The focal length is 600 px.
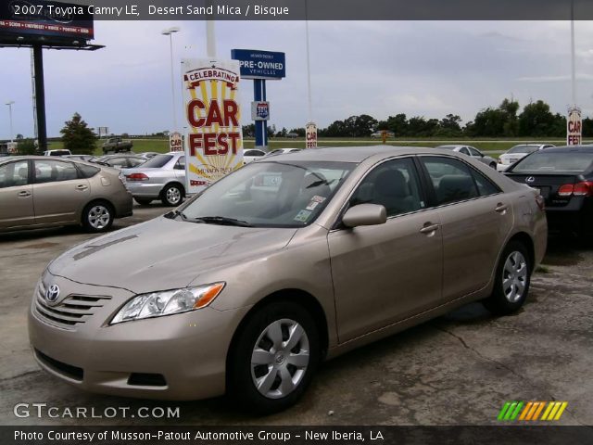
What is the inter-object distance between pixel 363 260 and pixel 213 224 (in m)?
1.08

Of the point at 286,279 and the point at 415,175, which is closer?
the point at 286,279

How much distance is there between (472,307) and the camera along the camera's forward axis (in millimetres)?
5922

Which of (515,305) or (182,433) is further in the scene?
(515,305)

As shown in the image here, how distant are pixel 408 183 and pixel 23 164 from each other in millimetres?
8414

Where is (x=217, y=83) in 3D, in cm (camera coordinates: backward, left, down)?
(-1066, 140, -245)

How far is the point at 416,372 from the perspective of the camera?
4246mm

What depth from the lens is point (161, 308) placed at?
3.26 m

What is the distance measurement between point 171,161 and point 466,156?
40.6ft

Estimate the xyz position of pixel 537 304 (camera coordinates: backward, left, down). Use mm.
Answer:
(-5910, -2372, 806)

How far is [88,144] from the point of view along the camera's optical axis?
233 ft

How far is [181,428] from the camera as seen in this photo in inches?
138

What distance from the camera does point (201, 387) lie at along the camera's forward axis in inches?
129

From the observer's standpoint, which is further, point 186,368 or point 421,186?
point 421,186

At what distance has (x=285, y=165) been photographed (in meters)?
4.73

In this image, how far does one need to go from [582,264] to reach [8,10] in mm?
61440

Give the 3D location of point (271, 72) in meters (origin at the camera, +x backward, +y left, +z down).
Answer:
(-32.25, 1.32, -8.02)

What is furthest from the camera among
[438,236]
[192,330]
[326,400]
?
[438,236]

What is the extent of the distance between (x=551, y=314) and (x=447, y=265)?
1.56 meters

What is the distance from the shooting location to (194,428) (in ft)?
11.5

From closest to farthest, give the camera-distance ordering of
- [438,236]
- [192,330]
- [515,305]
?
1. [192,330]
2. [438,236]
3. [515,305]

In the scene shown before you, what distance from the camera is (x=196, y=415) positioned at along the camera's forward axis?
3.66 metres

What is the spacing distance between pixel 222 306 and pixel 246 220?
1.03m
